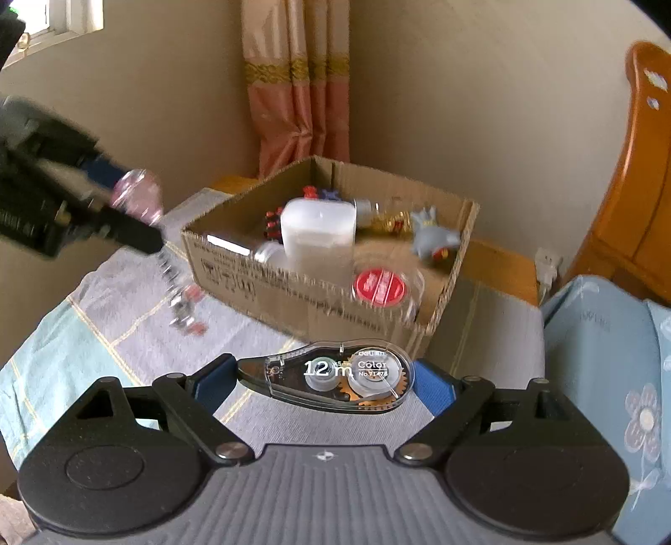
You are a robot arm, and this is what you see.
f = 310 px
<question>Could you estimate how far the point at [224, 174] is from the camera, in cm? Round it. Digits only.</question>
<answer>76</answer>
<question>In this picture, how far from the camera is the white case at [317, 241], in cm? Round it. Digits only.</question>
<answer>27</answer>
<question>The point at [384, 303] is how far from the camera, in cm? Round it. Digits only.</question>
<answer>26</answer>
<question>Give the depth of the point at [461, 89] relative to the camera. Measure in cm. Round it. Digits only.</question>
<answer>65</answer>
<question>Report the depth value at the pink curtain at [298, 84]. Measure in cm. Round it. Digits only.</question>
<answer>58</answer>
